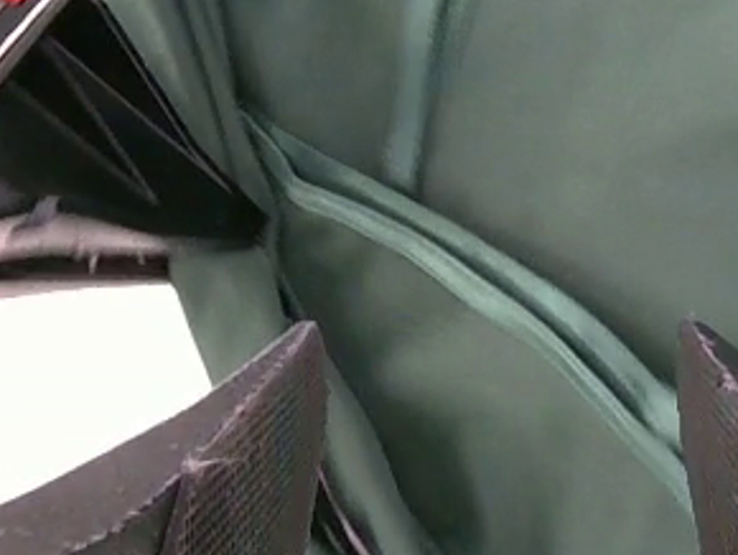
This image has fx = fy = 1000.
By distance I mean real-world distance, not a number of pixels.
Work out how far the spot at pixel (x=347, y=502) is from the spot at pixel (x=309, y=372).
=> The distance is about 11.9 centimeters.
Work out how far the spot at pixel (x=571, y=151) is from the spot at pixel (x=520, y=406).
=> The distance is about 6.3 centimeters.
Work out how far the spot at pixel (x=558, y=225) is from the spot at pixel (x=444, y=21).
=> The distance is about 5.8 centimeters.
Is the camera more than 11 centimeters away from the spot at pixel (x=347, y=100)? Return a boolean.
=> True
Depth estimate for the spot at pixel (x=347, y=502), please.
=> About 25.3 centimeters.
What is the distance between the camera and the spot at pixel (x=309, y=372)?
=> 14.2 centimeters.
